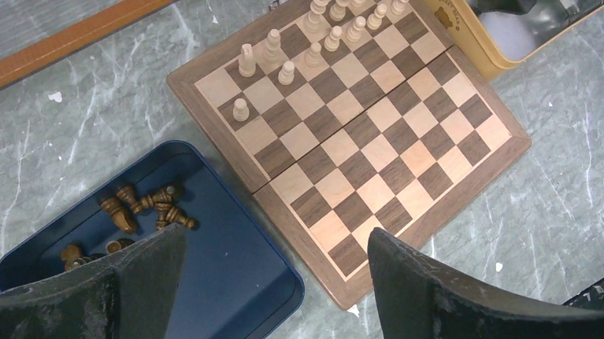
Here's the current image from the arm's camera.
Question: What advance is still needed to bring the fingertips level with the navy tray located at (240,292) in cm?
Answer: 5.2 cm

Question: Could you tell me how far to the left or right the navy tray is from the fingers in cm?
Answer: 4.3 cm to the left

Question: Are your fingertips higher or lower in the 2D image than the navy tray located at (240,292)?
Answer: higher

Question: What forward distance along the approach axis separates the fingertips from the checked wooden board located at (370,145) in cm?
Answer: 17.8 cm

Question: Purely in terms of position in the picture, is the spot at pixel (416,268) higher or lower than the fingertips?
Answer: lower

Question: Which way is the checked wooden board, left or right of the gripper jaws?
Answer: right

